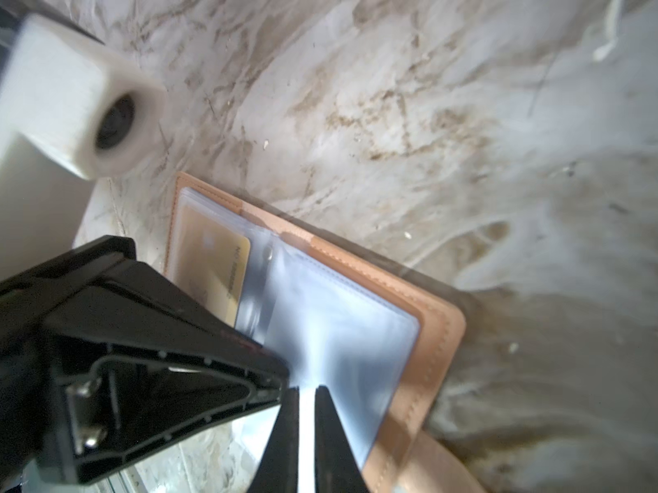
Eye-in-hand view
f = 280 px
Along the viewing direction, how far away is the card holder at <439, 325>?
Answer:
0.087 metres
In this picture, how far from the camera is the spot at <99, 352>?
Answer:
0.079 metres
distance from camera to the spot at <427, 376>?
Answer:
0.089 metres
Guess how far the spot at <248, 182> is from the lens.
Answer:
0.134 metres
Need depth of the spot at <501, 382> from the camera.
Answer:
0.082 metres
